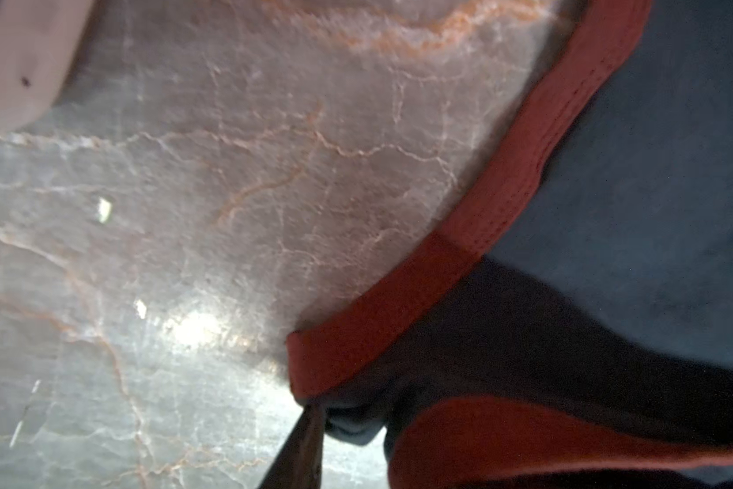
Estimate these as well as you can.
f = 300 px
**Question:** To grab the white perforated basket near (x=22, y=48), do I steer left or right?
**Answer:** left

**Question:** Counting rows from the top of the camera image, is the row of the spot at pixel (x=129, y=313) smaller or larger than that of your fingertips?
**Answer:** smaller

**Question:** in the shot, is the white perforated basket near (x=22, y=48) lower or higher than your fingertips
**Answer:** higher

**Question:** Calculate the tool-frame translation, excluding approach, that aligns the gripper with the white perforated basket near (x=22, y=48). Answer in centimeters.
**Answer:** left 8.7, up 9.5

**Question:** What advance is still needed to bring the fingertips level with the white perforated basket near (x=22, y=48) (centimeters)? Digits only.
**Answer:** 2.4

